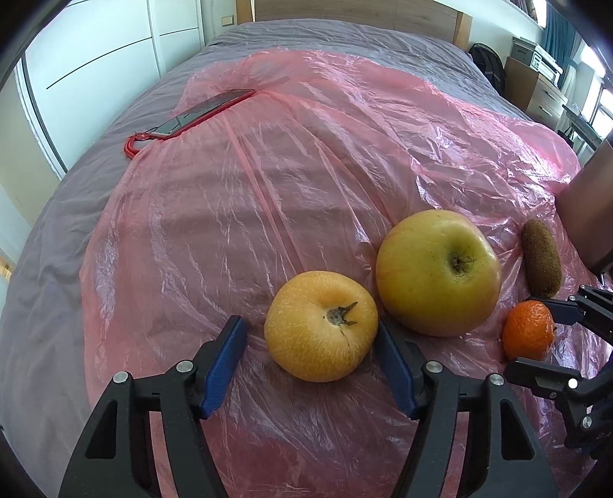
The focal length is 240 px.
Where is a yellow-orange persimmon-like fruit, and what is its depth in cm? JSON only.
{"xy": [322, 325], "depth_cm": 9.0}
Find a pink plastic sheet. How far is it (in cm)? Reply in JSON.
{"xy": [268, 191], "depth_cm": 14.8}
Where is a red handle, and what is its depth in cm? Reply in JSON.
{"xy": [130, 147], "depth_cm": 20.9}
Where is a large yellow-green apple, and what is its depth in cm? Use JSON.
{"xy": [436, 272], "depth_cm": 9.2}
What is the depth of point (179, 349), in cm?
9.9
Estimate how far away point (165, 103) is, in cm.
28.8
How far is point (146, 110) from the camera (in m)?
0.284
